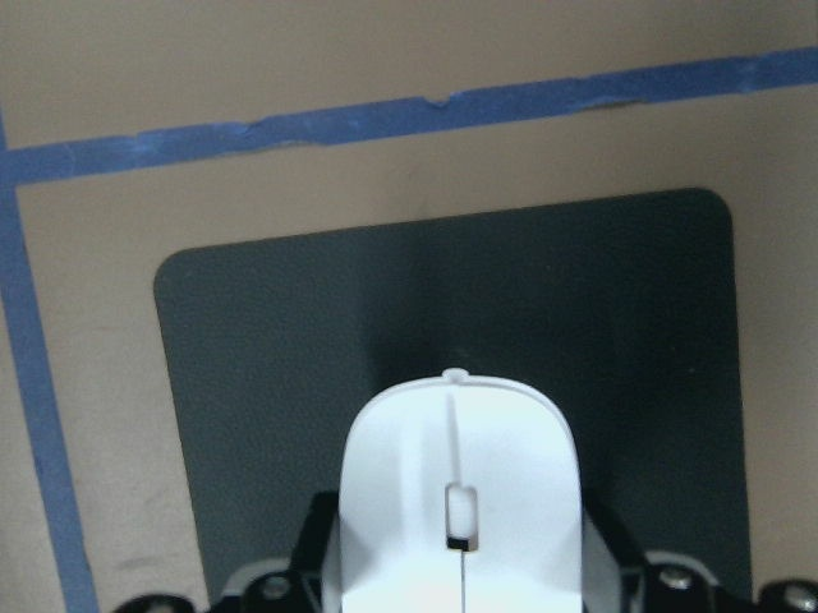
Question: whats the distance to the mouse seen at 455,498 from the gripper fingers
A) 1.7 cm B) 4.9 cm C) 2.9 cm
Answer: C

